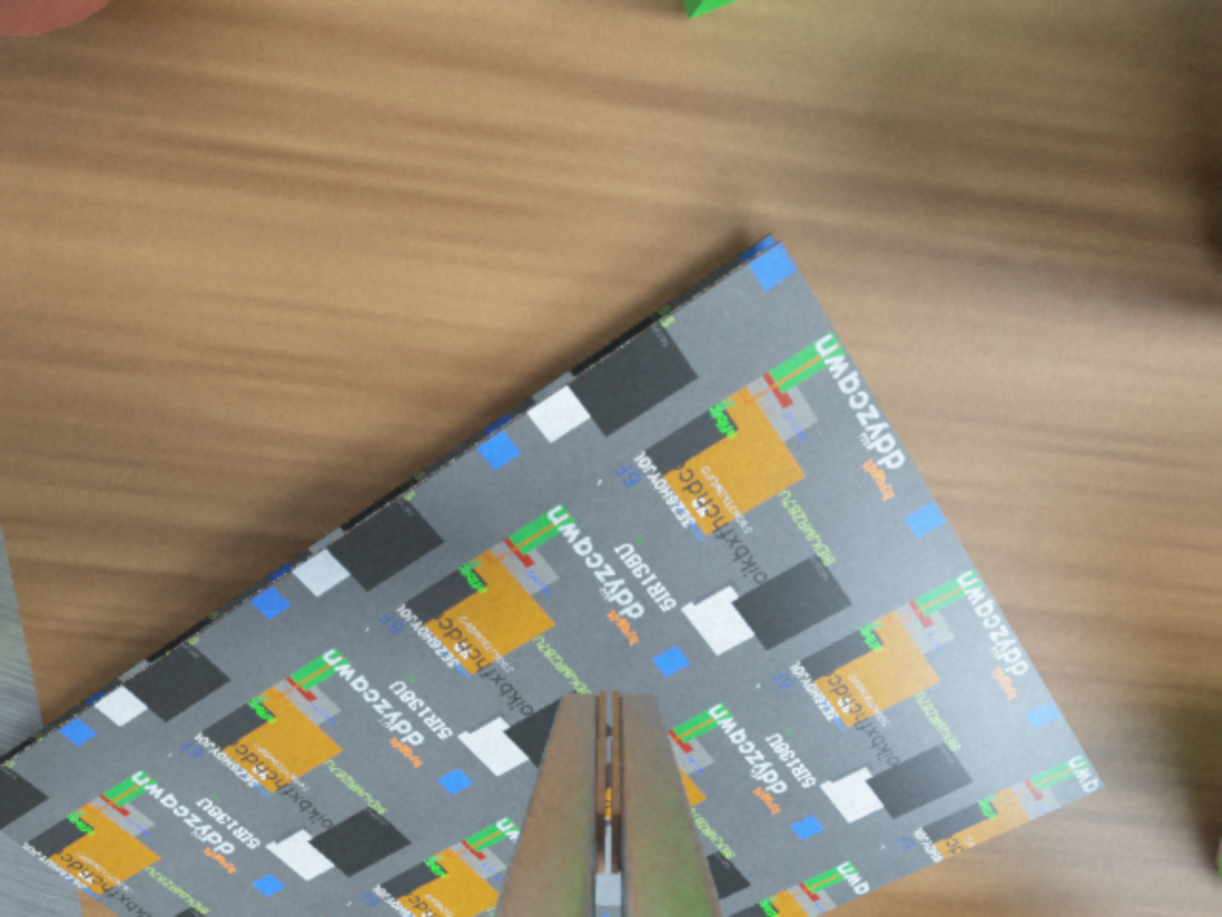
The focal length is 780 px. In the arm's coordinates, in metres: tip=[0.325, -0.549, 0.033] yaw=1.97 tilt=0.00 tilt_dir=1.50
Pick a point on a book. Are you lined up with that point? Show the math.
Book: pixel (548, 577)
Spot straight below the gripper: (608, 556)
Offset right in the picture ≈ -0.012 m
Offset up in the picture ≈ -0.005 m
Picture right, in the arm's axes = (cos(yaw), sin(yaw)) = (cos(1.97), sin(1.97)) = (-0.389, 0.921)
Picture up, in the arm's axes = (-sin(yaw), cos(yaw)) = (-0.921, -0.389)
Move = offset right × picture right + offset up × picture up = -0.012 × (-0.389, 0.921) + (-0.005) × (-0.921, -0.389) = (0.009, -0.009) m
New position = tip + move = (0.325, -0.549) + (0.009, -0.009) = (0.334, -0.558) m
Length of the move = √(0.009² + (-0.009)²) = 0.013 m
Lined up (within 0.02 m)? 0.013 < 0.02, so yes
